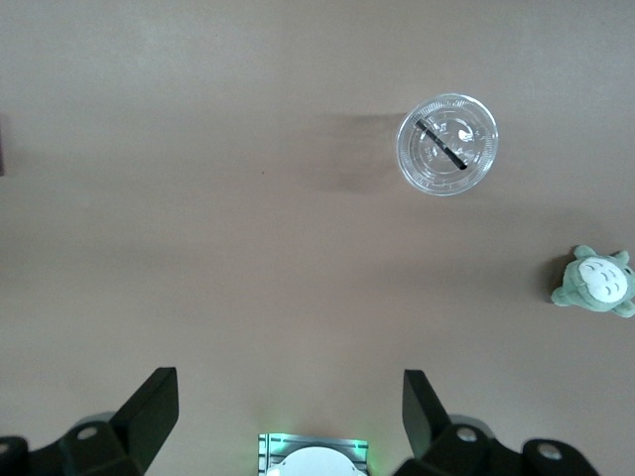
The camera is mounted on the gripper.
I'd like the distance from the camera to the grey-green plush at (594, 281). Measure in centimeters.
50.0 centimeters
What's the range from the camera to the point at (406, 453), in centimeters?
69.2 centimeters
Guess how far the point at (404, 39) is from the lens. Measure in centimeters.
46.9 centimeters
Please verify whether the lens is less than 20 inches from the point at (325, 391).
no
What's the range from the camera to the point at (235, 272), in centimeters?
58.1 centimeters
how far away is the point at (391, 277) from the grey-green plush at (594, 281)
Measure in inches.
10.5 inches
